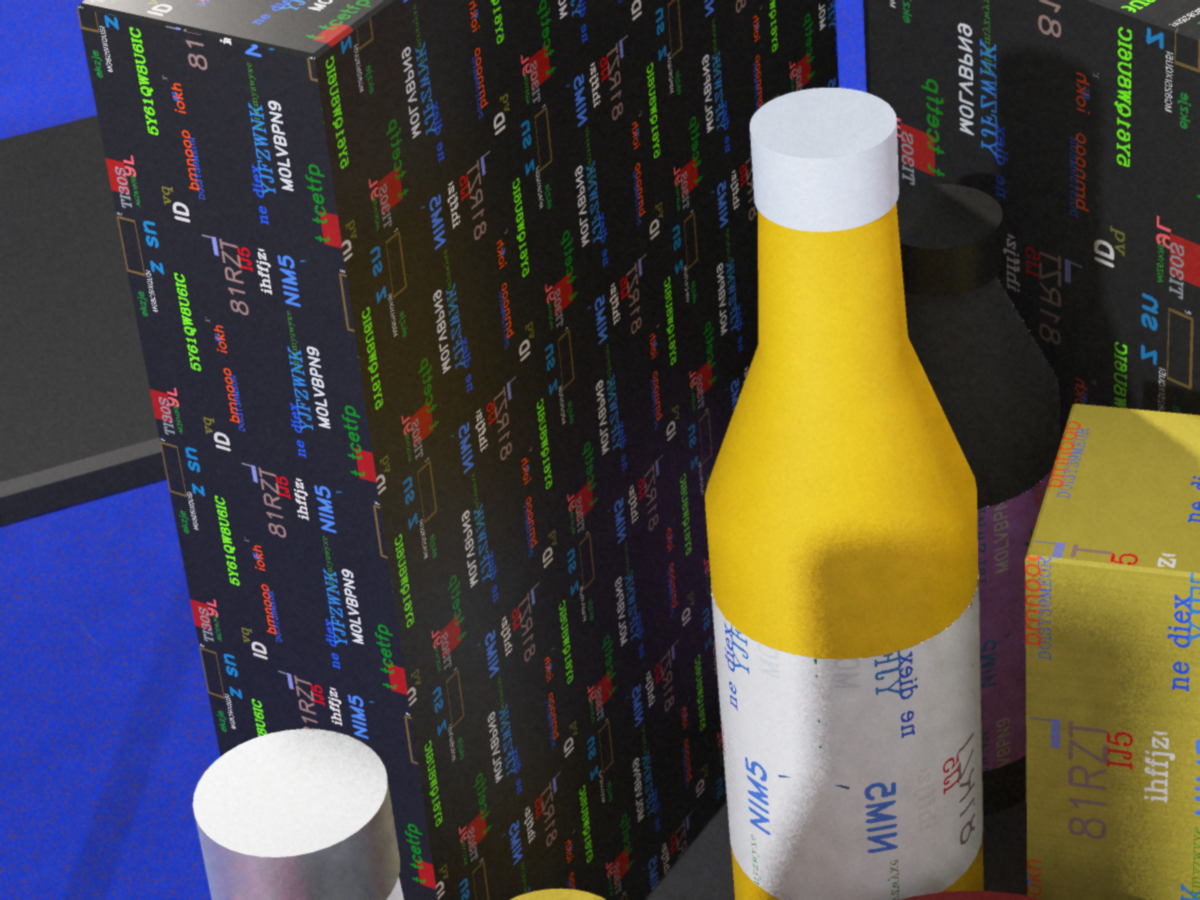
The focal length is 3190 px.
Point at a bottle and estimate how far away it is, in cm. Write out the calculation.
Pixel: (843, 545)
Endpoints: (705, 498), (976, 490)
Size in pixels = √((976 - 705)² + (498 - 490)²) = 271 px
True size ≈ 5.9 cm
Depth = focal length × true size / size in pixels = 3190 × 5.9 / 271 = 69.5 cm
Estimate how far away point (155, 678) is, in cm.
240.9
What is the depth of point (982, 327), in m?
0.753
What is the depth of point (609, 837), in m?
0.777
